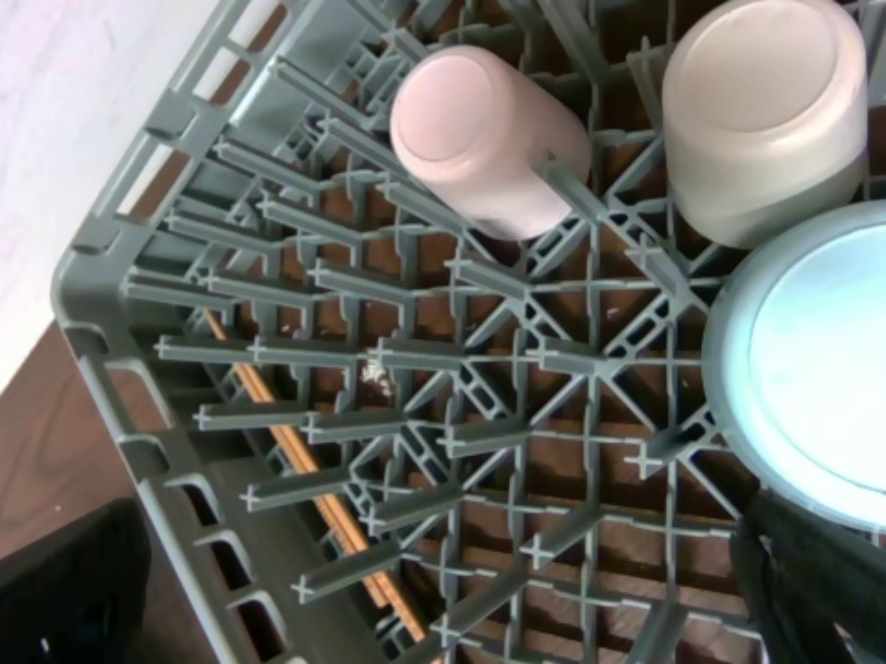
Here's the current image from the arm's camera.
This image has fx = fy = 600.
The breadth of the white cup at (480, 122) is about 3.3 in.
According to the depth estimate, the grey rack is 15.0 in from the camera.
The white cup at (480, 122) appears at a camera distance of 9.2 in.
